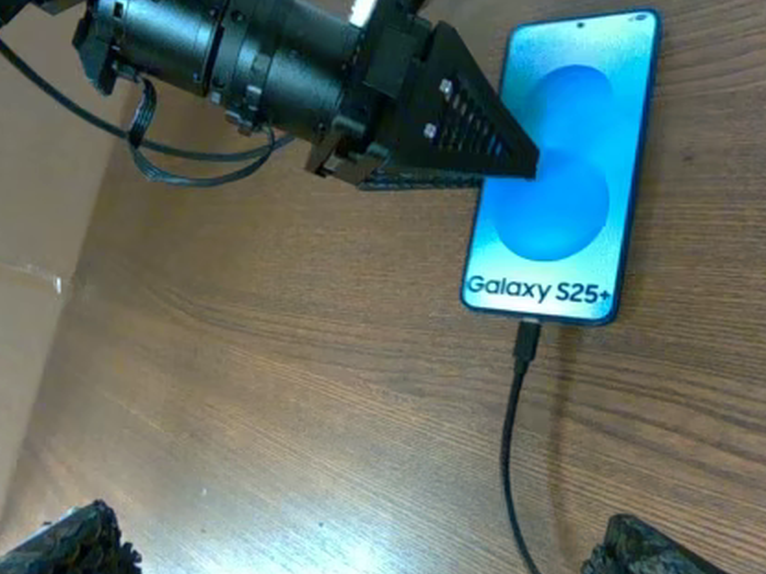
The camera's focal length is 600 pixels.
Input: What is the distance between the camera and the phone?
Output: 0.300 metres
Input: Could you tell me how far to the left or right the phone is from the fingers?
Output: Right 0.090 metres
